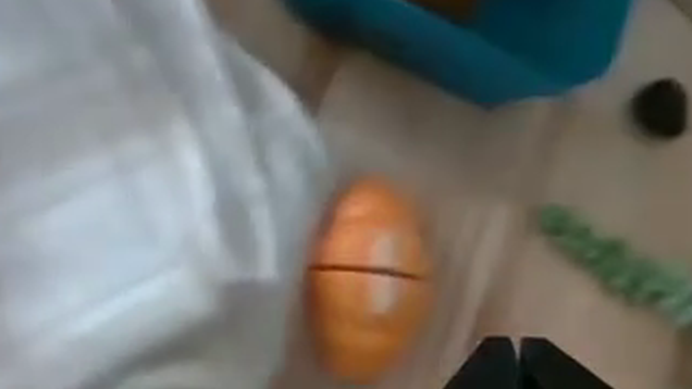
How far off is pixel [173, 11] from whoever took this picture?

approx. 242 millimeters

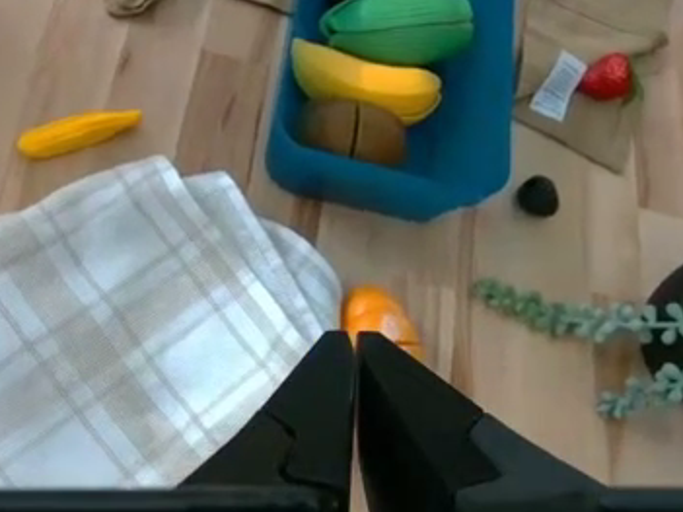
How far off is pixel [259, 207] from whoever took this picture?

approx. 354 millimeters

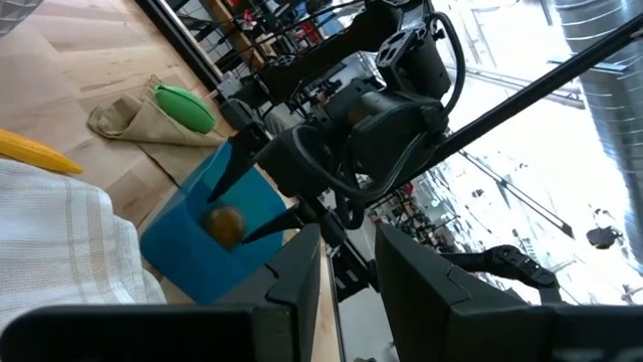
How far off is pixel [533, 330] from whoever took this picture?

approx. 39 millimeters

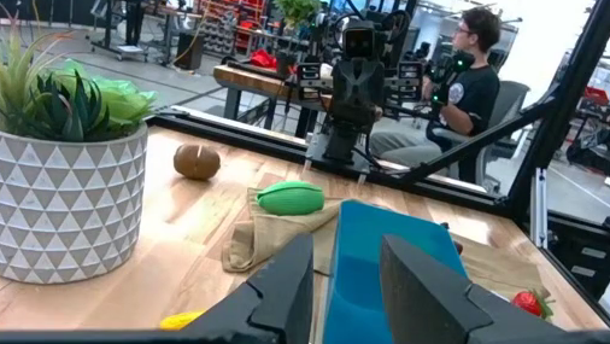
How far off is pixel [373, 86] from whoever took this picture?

approx. 594 millimeters

